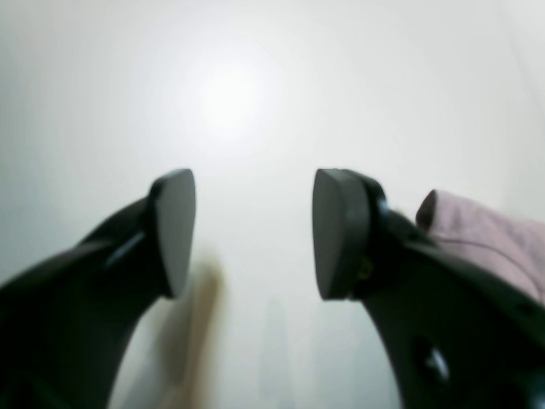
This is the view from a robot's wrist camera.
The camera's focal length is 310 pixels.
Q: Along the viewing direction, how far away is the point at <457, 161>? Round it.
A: That's 10in.
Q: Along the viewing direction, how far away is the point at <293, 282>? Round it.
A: That's 8in.
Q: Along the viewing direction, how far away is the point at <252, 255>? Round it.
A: That's 7in.
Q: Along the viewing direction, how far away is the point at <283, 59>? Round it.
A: That's 8in.
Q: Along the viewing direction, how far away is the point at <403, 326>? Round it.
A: That's 3in.
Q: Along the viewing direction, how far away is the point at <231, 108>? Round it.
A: That's 7in.
